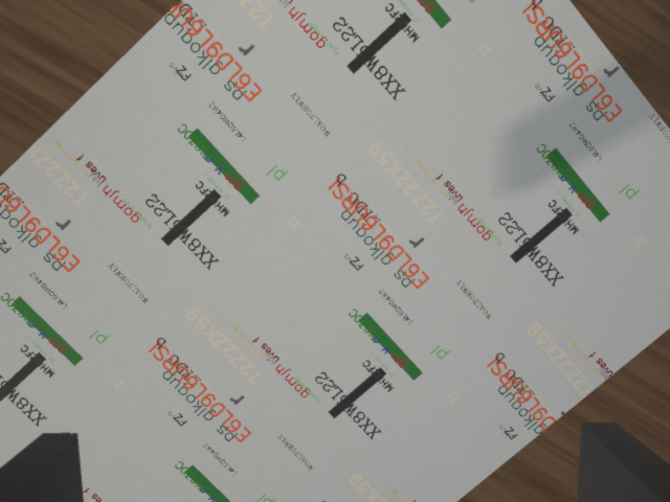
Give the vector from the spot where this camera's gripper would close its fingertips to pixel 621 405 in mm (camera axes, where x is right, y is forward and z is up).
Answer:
(114, 93, -14)

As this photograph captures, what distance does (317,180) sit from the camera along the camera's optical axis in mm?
187

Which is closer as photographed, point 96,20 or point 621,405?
point 96,20

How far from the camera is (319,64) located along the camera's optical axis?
181 millimetres

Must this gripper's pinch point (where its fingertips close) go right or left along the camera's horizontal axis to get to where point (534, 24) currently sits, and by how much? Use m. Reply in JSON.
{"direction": "right", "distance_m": 0.071}

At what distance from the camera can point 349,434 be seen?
0.201 m

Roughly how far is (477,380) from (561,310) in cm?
4.2

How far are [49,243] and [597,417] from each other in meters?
0.220

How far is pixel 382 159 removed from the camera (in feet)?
0.611

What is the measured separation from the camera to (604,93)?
18.4cm

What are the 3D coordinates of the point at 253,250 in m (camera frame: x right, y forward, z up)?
(-0.030, 0.190, 0.000)

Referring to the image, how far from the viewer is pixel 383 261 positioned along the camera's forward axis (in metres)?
0.192

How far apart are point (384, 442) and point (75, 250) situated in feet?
0.455

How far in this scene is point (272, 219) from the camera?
18.8 cm

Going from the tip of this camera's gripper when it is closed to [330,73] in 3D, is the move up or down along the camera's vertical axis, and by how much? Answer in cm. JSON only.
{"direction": "up", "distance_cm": 11.0}

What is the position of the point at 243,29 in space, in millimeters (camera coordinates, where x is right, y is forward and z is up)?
(-32, 179, 77)

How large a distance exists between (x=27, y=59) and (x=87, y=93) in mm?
23

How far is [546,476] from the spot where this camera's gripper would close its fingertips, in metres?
0.137

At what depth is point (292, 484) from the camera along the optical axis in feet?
0.669

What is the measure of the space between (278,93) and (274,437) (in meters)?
0.131

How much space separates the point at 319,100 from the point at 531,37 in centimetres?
7.8

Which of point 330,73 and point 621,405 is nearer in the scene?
point 330,73

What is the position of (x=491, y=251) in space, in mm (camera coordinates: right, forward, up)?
(59, 192, 0)

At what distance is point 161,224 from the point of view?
188 millimetres
